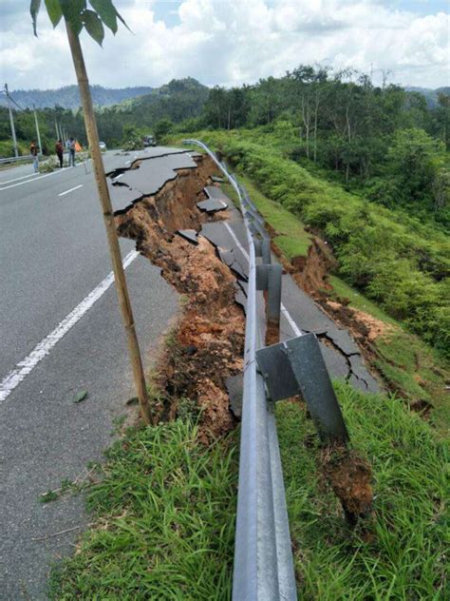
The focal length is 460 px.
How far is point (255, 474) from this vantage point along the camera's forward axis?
1558 mm

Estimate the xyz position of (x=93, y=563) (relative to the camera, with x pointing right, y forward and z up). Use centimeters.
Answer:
(-57, 201, -114)

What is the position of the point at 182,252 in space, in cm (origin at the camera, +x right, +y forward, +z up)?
(-69, 752, 78)

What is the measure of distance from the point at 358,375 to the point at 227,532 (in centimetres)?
468

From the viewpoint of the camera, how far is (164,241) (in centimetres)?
791

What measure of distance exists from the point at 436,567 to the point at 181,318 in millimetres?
3174

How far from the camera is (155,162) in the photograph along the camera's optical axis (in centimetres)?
1661

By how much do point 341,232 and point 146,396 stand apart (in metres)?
11.5

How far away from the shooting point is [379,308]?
10.5 metres

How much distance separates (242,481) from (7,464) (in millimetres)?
1720

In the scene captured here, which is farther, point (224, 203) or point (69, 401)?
point (224, 203)

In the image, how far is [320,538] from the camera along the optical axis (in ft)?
7.26

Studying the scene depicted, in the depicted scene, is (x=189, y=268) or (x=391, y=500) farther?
(x=189, y=268)

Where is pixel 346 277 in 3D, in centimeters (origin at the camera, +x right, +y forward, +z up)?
(315, 1204, 61)

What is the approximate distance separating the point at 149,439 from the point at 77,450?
439 mm

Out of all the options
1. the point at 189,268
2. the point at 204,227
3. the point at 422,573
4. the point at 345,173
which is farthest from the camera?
the point at 345,173

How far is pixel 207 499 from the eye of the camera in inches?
90.5

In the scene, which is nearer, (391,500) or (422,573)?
(422,573)

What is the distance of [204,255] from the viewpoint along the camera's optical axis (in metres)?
7.39

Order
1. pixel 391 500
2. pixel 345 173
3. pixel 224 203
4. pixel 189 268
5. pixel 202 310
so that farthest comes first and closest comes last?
pixel 345 173, pixel 224 203, pixel 189 268, pixel 202 310, pixel 391 500

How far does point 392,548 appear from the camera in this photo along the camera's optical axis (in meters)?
2.22

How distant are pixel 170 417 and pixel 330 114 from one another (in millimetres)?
39539

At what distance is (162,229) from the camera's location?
8672 mm
